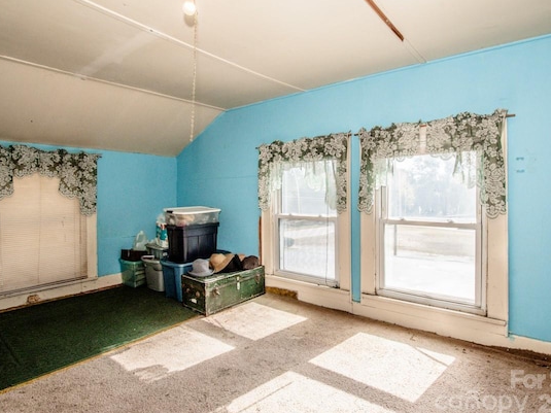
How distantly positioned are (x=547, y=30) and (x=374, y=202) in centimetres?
189

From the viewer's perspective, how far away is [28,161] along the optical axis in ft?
13.1

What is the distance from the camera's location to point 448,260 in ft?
9.61

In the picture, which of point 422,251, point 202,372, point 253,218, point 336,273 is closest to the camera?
point 202,372

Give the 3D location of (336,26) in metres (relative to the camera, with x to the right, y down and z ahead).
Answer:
(0.45, -1.33, 2.33)

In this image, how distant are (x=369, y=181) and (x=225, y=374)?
2203mm

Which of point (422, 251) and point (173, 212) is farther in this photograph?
point (173, 212)

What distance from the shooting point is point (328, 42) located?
102 inches

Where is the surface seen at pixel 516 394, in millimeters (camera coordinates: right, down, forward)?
(1609, 1257, 2026)

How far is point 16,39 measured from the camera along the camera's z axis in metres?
2.54

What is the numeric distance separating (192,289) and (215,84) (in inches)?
93.1

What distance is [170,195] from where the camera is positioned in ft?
18.0

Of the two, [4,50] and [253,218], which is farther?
[253,218]

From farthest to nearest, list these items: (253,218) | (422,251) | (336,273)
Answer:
(253,218) > (336,273) > (422,251)

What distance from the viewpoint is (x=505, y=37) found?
2.46 metres

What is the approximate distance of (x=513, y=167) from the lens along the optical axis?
2541 mm

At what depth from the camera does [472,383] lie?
2.15 meters

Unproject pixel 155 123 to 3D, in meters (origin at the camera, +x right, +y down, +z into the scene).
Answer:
(-1.68, -1.16, 4.49)

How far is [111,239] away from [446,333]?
4536 mm

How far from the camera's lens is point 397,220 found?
3.18m

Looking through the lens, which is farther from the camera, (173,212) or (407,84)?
(173,212)

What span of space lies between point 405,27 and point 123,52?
231 centimetres

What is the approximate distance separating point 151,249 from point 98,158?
4.96ft
